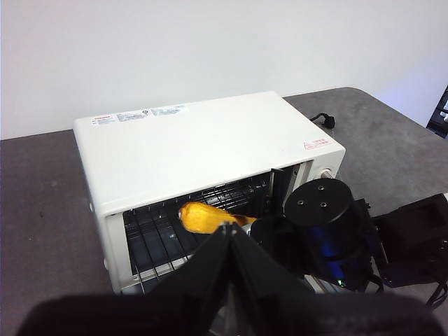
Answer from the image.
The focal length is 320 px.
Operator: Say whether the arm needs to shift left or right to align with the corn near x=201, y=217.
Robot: left
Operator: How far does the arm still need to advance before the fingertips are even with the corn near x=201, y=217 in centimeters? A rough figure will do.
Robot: 29
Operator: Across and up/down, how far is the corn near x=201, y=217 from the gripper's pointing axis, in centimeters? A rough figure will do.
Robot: 4 left, then 15 down
